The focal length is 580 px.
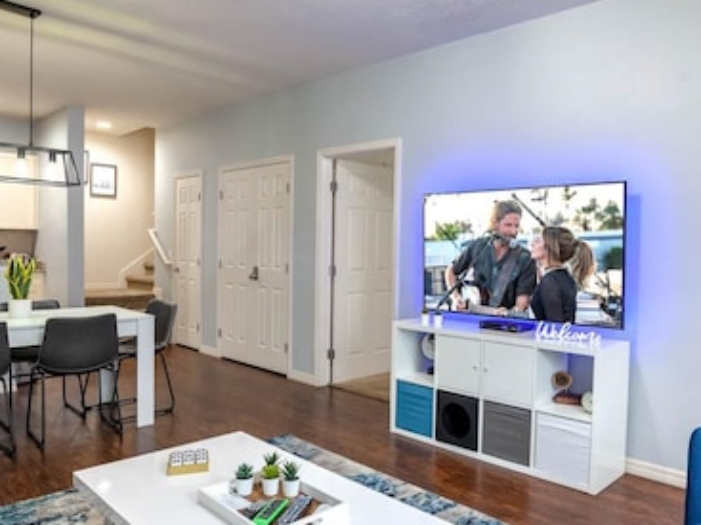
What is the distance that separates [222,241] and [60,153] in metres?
2.43

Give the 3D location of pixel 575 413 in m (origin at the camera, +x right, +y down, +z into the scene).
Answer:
(1.23, 0.82, 3.03)

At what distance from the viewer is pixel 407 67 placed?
4.46 meters

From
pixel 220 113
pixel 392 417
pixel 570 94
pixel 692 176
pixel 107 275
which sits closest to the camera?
pixel 692 176

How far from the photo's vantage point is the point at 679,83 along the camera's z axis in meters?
2.93

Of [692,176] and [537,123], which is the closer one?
[692,176]

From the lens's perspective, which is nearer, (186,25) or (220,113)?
(186,25)

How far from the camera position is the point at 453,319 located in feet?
13.3

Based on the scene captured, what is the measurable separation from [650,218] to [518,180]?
890 millimetres

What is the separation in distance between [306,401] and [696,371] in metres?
2.95

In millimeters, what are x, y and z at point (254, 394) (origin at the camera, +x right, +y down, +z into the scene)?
(-775, 1110, 5065)

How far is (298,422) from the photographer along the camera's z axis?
4.25 meters

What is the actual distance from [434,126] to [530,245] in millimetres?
1309

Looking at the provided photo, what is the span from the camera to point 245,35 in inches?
165

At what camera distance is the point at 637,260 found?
3113 millimetres

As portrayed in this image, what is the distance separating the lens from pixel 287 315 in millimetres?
5658

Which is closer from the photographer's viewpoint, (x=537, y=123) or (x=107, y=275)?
(x=537, y=123)

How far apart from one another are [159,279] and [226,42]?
4199 mm

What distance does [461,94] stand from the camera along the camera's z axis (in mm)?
4060

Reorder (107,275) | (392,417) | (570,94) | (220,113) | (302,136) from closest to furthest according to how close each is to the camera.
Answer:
(570,94)
(392,417)
(302,136)
(220,113)
(107,275)

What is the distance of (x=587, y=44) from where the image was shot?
10.9 ft

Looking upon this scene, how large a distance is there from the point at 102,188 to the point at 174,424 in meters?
5.18

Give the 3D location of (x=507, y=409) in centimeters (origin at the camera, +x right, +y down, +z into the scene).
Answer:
(92, 85, 330)
